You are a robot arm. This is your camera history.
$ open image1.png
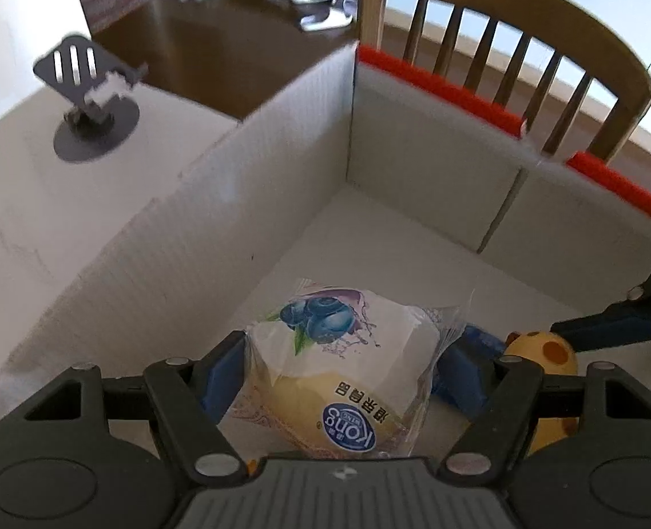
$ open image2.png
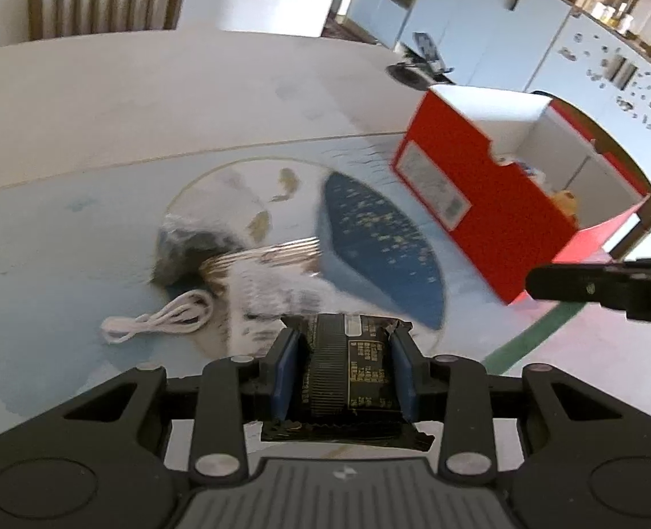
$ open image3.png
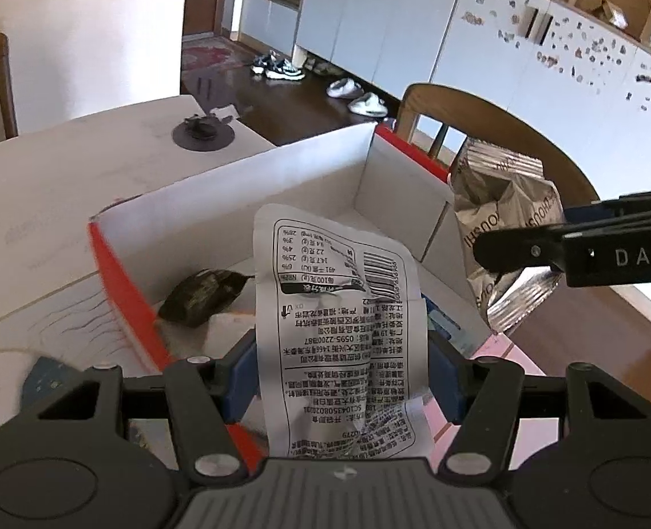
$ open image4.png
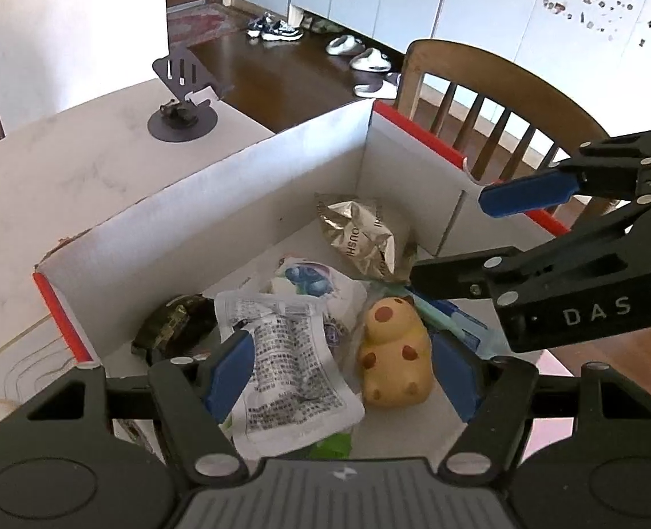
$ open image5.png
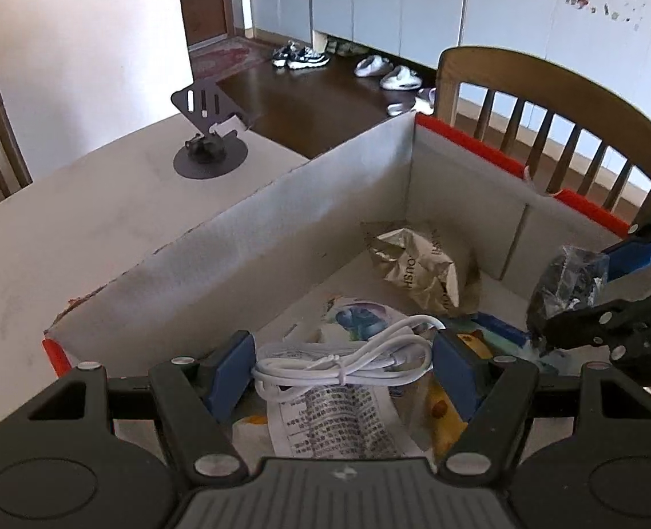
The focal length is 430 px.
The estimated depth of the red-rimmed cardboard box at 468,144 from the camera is 270 mm.
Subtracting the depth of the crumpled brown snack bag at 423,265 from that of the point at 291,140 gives 1569 mm.
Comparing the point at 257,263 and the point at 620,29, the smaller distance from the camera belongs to the point at 257,263.
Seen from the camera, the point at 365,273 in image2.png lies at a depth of 359 mm.
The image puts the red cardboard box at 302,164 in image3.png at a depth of 365 mm.
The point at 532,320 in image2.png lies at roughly 383 mm from the camera.
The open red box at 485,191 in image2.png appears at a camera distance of 374 mm.
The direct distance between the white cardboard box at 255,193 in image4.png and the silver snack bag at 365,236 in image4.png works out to 87 mm.
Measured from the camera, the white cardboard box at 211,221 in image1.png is 176 mm away.
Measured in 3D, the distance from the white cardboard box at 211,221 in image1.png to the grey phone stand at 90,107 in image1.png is 176 mm.
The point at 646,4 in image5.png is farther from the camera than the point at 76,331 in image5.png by 807 mm.
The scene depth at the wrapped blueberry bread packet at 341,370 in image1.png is 119 mm.
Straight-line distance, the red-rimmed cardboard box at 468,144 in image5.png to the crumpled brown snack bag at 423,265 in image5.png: 87 mm.
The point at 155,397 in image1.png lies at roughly 83 mm from the camera.
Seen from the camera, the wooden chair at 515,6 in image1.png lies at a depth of 465 mm.
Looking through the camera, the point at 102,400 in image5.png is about 78 mm away.
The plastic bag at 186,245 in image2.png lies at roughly 277 mm from the camera.
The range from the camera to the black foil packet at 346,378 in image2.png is 125 mm.
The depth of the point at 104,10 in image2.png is 924 mm.
